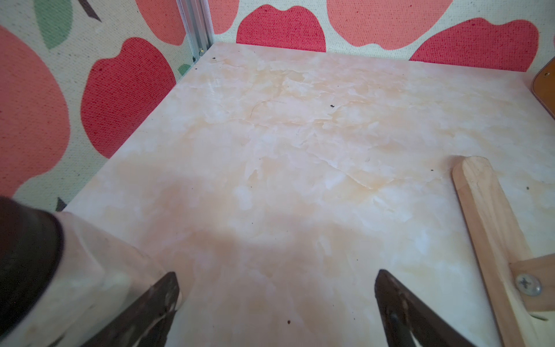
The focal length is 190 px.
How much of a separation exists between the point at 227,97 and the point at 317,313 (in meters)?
0.25

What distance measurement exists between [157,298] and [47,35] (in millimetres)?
282

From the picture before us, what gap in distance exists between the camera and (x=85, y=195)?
18.4cm

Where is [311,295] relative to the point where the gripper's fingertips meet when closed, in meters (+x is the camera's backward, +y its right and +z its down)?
(-0.038, 0.026, 0.030)

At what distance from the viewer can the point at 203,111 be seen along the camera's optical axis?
0.25 meters

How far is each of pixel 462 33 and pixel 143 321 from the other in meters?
0.50

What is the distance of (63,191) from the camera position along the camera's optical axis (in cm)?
22.4

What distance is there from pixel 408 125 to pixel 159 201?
28.2cm

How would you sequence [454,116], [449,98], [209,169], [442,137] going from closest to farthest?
1. [209,169]
2. [442,137]
3. [454,116]
4. [449,98]

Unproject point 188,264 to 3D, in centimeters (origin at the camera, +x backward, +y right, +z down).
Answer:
(-14.6, -6.4, 6.6)

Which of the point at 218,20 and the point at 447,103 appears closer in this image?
the point at 447,103

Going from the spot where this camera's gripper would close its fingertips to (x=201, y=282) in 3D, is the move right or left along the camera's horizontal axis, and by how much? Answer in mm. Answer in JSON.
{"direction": "left", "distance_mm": 52}

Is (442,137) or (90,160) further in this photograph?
(90,160)

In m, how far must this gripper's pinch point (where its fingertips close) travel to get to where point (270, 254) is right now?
0.06

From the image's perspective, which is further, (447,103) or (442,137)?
(447,103)

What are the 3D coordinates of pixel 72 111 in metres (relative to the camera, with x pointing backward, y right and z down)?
(-0.224, -0.233, -0.064)

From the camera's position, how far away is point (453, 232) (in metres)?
0.16

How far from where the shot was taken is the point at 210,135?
22.8 cm

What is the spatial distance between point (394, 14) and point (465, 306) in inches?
15.00

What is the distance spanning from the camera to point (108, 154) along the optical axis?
269 millimetres

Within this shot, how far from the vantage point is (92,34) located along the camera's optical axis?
0.773ft

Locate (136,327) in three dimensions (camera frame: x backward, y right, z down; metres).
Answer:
(-0.068, -0.048, 0.052)

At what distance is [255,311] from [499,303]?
15.6cm

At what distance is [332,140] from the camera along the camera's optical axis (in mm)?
219

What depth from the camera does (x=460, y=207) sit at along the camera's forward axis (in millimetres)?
170

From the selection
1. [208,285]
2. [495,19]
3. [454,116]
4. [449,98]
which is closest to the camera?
[208,285]

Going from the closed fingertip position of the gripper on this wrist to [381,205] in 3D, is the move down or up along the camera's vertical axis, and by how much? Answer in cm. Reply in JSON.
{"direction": "up", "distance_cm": 2.1}
